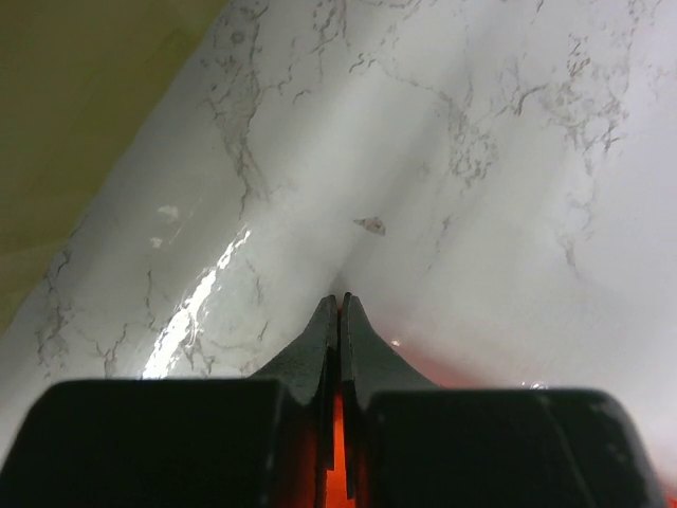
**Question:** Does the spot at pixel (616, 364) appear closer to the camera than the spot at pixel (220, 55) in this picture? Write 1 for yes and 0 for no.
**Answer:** 0

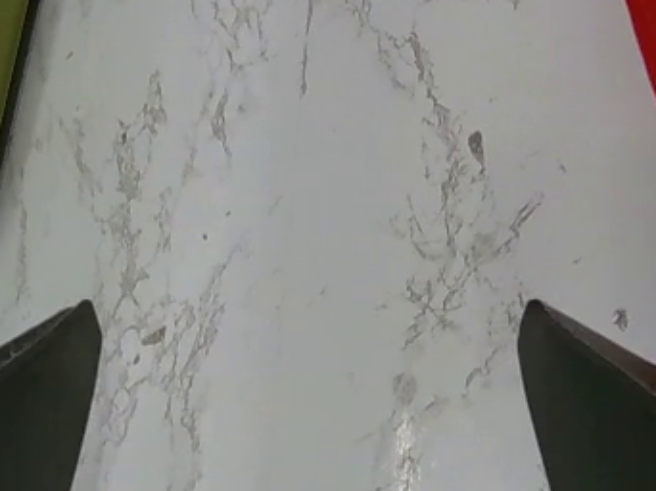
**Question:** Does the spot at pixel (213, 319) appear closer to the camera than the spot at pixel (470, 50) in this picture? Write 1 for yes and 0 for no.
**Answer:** 0

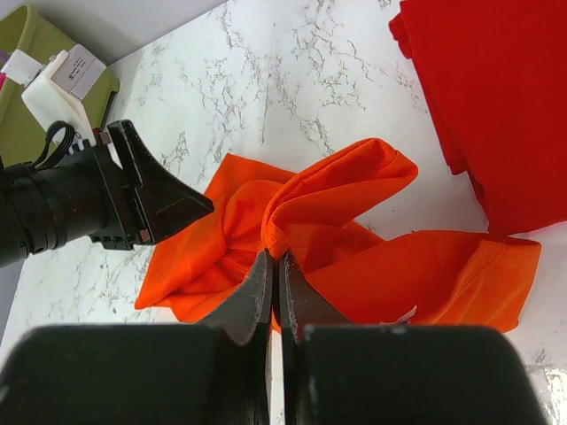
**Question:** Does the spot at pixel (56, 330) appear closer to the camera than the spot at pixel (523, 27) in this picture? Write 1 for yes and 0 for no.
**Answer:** 1

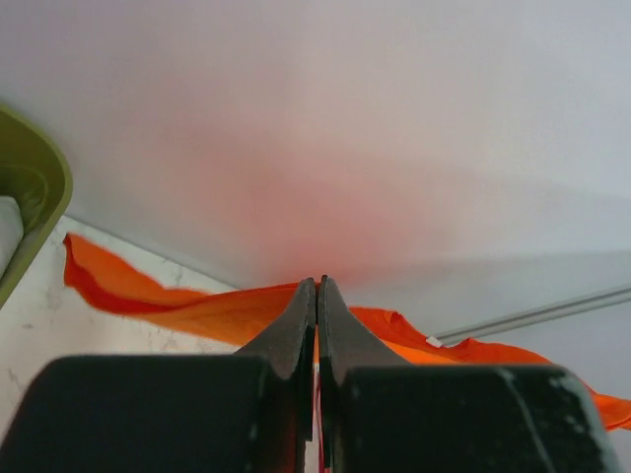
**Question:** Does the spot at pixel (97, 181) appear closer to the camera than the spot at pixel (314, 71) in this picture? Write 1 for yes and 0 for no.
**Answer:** 0

